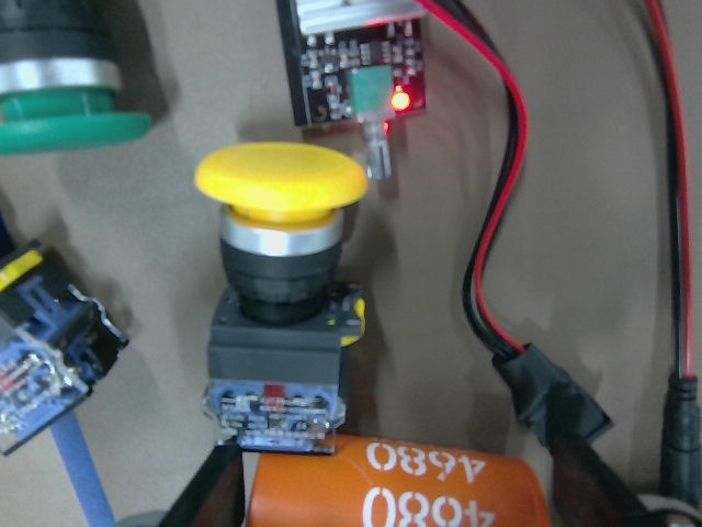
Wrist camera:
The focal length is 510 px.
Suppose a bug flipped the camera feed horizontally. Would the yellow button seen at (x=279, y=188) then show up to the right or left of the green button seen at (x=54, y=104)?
Left
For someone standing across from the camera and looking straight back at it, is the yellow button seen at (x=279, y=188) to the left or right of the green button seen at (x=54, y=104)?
Left
